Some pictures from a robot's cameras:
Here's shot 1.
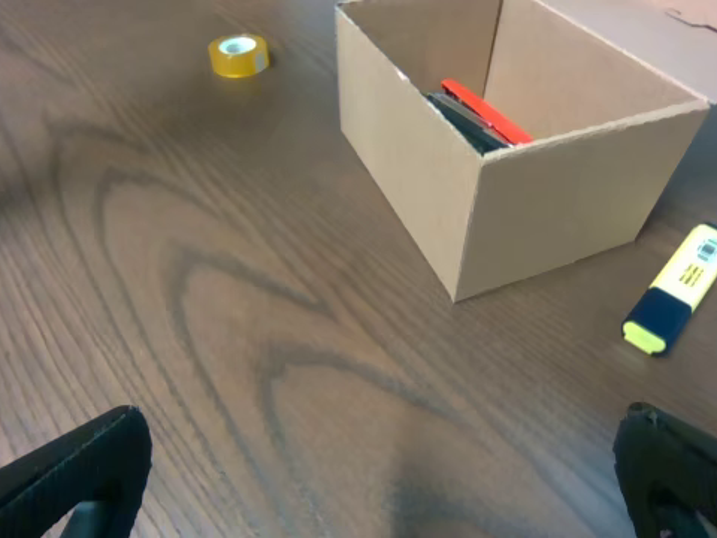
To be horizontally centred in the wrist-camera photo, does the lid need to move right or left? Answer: Left
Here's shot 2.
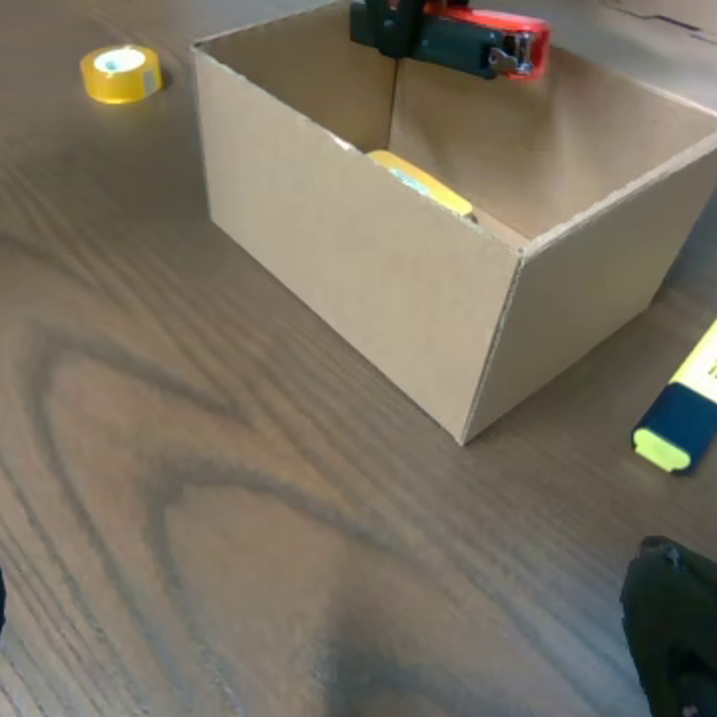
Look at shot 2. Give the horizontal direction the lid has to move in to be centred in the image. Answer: Left
